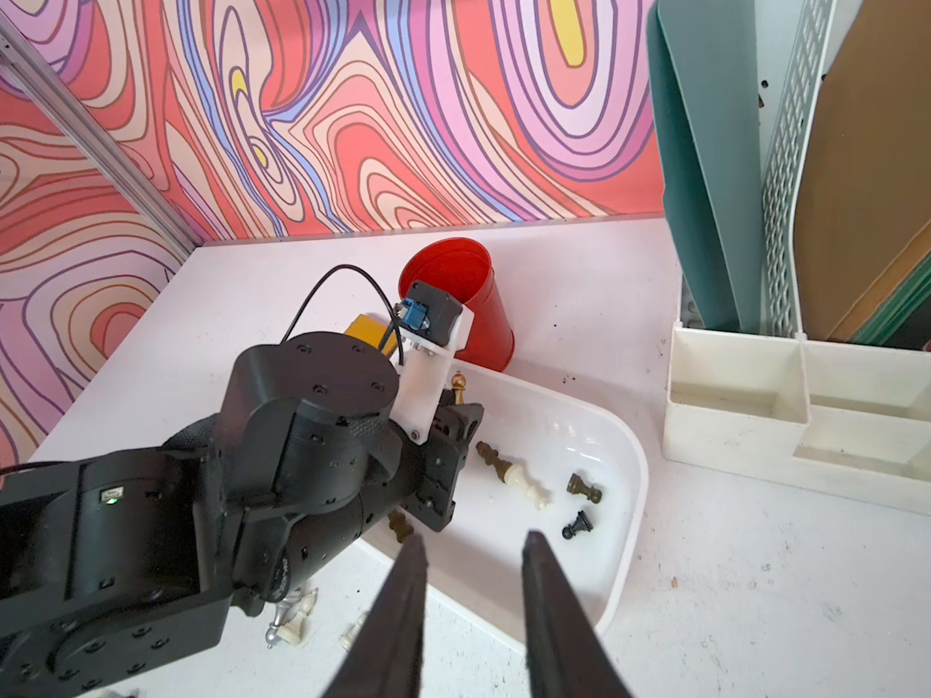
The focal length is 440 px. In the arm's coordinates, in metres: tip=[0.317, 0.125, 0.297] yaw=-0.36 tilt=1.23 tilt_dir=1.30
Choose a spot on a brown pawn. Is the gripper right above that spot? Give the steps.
Brown pawn: at (584, 489)
Going straight down, the gripper lands at: (579, 688)
Gap right in the image: about 0.023 m
Gap up in the image: about 0.121 m
Image right, in the arm's axes = (cos(yaw), sin(yaw)) = (cos(-0.36), sin(-0.36)) = (0.936, -0.352)
Image up, in the arm's axes = (-sin(yaw), cos(yaw)) = (0.352, 0.936)
Move = gap right * image right + gap up * image up = 0.023 * (0.936, -0.352) + 0.121 * (0.352, 0.936) = (0.064, 0.105) m
New position = tip + move = (0.317, 0.125) + (0.064, 0.105) = (0.381, 0.230) m
Distance to move = sqrt(0.064^2 + 0.105^2) = 0.123 m
Lined up (within 0.02 m)? 0.123 >= 0.02, so no
